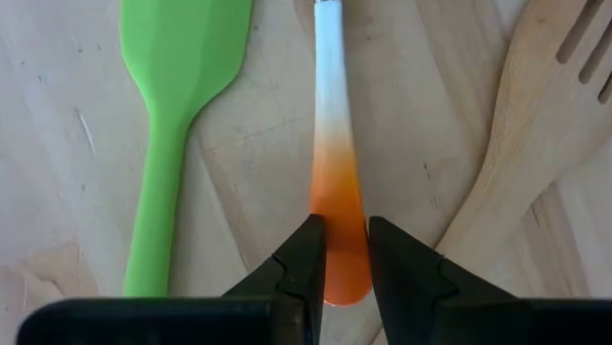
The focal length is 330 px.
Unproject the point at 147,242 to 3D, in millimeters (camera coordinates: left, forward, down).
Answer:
(43, 91, 19)

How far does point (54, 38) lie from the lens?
0.089 metres

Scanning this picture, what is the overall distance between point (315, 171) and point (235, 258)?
0.034 meters

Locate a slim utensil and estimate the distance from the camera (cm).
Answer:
[333, 147], 9.2 cm

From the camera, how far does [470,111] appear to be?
101 mm

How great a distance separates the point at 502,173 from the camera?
9.8 centimetres

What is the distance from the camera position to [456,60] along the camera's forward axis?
9.9 centimetres

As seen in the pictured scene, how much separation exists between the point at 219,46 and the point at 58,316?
0.072 metres

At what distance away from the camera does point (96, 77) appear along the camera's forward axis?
91 millimetres

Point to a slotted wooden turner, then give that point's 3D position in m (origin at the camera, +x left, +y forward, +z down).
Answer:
(541, 127), at (-0.071, 0.097, -0.014)

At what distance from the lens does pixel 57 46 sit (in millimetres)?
89

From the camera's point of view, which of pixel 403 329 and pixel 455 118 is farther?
pixel 455 118

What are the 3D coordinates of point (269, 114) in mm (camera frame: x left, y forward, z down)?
(10, 94, -16)

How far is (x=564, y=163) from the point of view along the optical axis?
100 millimetres

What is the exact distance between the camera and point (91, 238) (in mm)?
95

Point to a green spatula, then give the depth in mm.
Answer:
[176, 106], 89 mm

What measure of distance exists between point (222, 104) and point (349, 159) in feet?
0.126

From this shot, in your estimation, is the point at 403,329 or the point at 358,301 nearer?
the point at 403,329

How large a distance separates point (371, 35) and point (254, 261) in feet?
0.244
